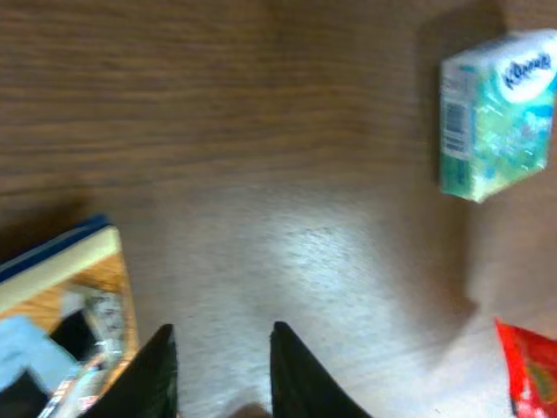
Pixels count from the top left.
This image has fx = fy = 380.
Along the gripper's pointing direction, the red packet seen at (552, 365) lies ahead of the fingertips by 12 cm.
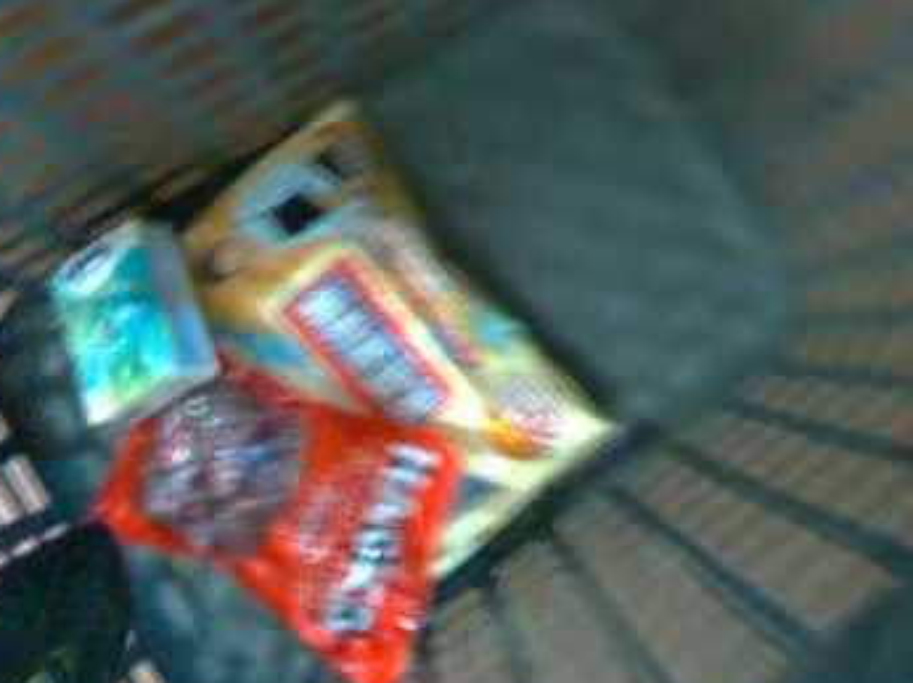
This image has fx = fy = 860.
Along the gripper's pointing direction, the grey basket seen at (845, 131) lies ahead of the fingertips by 27 cm.
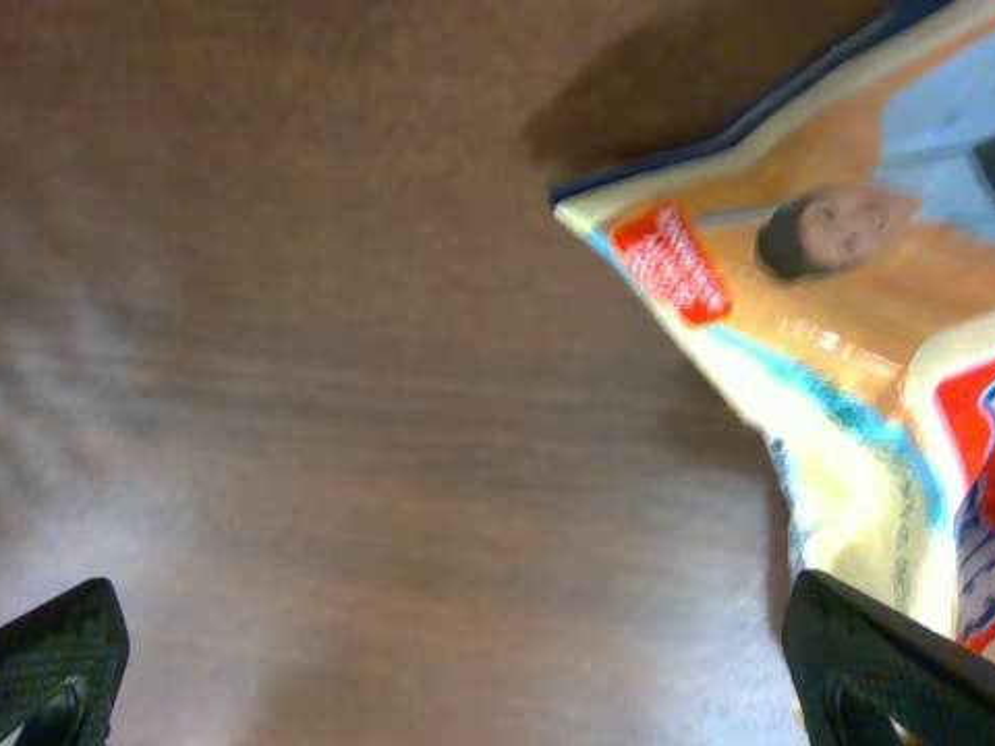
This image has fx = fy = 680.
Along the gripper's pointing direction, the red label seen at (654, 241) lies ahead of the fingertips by 7 cm.
